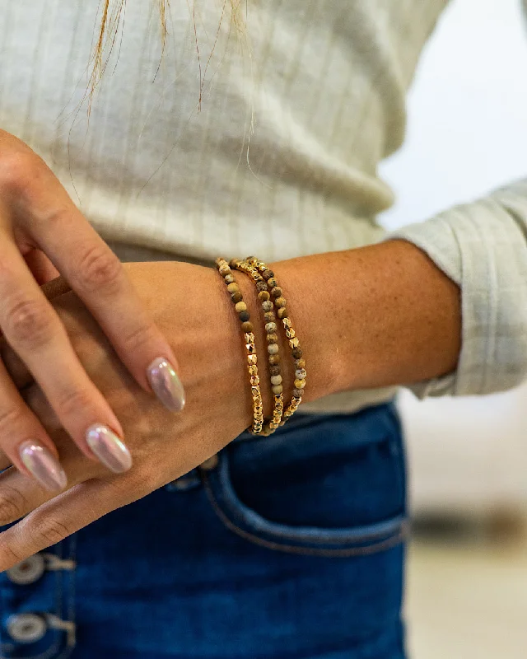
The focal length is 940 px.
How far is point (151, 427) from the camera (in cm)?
31.8
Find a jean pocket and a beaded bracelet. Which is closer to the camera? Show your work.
Jean pocket: at (317, 485), depth ~ 41.7 cm
Beaded bracelet: at (271, 344), depth ~ 33.1 cm
Compare the depths: 33.1 < 41.7
Closer: beaded bracelet
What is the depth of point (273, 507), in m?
0.406
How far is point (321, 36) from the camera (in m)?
0.376
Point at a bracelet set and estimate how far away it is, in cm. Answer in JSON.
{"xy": [272, 337], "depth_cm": 33.1}
